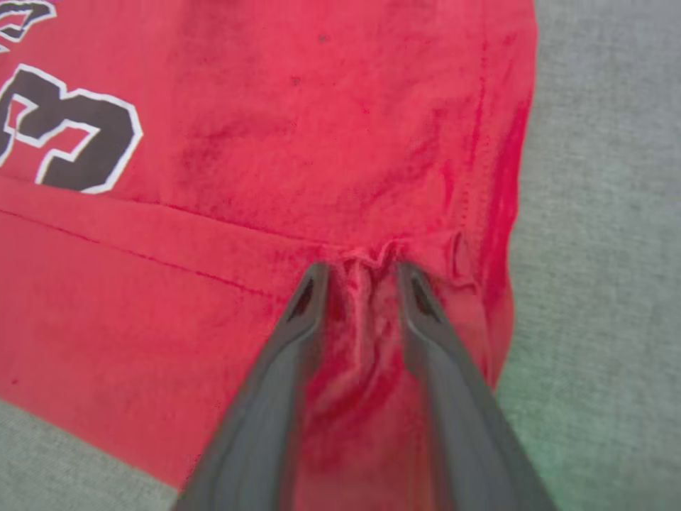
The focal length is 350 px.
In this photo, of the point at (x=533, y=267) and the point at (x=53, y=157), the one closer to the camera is the point at (x=533, y=267).
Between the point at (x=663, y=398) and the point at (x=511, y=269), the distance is 5.3 centimetres.
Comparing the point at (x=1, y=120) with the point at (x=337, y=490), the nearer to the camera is the point at (x=337, y=490).
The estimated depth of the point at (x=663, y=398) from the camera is 8.7 centimetres.
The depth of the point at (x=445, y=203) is 10.4 centimetres.
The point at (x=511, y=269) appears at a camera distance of 10.0 centimetres.
